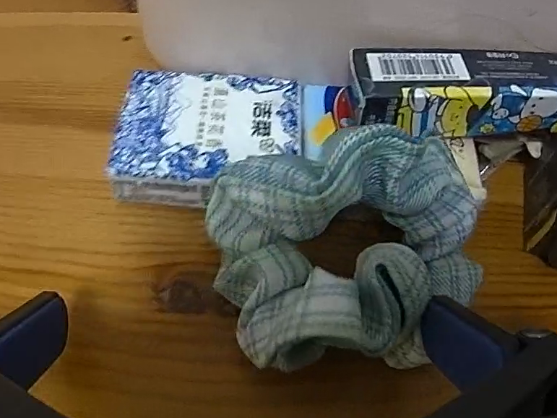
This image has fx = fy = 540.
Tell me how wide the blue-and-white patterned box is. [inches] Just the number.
2.5
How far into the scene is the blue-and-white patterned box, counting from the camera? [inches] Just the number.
7.1
